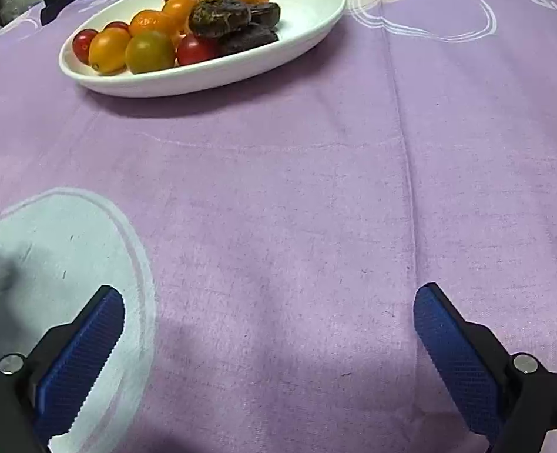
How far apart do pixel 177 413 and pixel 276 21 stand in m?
0.278

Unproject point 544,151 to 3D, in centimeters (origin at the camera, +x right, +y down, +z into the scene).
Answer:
(15.5, -3.8, 16.5)

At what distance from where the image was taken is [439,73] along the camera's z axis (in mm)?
216

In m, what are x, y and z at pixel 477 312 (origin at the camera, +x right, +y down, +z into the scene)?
(0.079, 0.036, 0.127)

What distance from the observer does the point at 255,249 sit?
0.520 feet

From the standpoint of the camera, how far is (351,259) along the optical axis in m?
0.151

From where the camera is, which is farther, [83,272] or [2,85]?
[2,85]

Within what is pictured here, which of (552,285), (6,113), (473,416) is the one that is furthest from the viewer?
(6,113)

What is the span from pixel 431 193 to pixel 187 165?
0.423 feet

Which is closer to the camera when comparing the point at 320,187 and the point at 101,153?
the point at 320,187

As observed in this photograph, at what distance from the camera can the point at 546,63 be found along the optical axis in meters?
0.214

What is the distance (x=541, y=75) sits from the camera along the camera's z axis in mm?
206

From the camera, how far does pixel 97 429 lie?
114 millimetres

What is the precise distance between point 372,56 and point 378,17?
0.228 ft

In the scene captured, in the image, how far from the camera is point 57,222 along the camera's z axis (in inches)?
6.98

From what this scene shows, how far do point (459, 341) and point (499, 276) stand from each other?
6.9 cm

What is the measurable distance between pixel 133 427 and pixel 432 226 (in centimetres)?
15.0

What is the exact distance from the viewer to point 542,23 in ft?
0.824

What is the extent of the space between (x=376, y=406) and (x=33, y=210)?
209 mm

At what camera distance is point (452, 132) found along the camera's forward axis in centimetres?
18.4

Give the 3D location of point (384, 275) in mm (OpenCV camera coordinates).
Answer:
(44, 21, 144)

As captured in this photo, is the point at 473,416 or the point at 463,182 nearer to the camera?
the point at 473,416

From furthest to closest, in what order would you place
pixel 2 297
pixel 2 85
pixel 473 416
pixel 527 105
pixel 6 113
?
pixel 2 85 > pixel 6 113 > pixel 527 105 > pixel 2 297 > pixel 473 416
